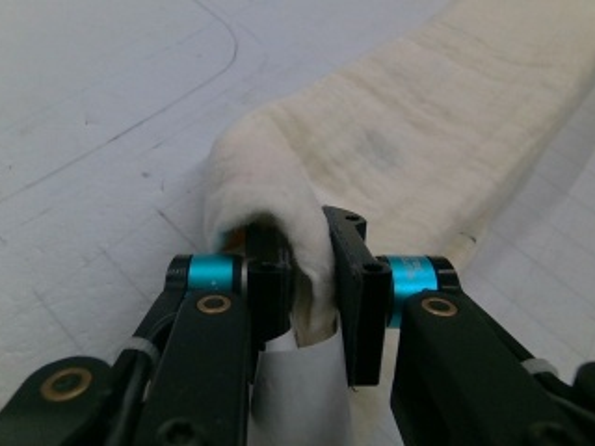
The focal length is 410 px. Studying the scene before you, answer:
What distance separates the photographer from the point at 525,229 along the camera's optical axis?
147 mm

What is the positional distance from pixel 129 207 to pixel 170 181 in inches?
0.61

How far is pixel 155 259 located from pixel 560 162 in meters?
0.160

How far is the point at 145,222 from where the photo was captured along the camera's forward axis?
4.60 inches

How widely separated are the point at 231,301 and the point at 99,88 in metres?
0.111

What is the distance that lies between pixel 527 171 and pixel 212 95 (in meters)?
0.124

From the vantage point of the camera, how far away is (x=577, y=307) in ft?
0.441

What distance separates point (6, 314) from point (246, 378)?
2.95 inches

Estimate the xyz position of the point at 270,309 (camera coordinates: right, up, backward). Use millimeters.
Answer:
(-6, -17, -81)

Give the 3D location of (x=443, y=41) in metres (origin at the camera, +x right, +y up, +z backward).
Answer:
(0.060, 0.075, -0.172)

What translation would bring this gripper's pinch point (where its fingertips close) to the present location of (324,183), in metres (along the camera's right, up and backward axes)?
(0.009, 0.021, -0.020)

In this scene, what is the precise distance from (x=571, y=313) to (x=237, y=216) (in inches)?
4.39

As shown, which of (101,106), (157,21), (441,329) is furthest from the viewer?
(157,21)

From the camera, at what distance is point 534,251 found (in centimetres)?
14.3

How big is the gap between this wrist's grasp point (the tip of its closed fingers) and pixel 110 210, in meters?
0.057

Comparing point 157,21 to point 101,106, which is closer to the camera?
point 101,106

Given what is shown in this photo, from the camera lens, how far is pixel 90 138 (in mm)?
128

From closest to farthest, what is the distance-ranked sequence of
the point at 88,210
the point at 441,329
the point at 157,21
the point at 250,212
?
the point at 441,329 < the point at 250,212 < the point at 88,210 < the point at 157,21

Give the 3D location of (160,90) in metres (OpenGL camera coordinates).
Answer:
(-0.051, 0.049, -0.145)

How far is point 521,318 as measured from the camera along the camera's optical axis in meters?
0.128

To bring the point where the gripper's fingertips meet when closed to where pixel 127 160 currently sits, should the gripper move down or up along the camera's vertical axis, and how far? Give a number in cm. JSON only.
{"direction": "up", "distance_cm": 2.8}

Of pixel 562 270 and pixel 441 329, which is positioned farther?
pixel 562 270

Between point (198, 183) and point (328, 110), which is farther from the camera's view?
point (328, 110)

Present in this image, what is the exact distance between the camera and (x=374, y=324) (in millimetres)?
80

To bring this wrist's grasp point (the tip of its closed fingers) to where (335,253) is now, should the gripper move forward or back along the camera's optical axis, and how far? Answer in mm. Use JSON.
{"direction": "back", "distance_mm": 20}

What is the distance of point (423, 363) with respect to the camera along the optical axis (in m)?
0.067

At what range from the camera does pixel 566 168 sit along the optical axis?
0.555 ft
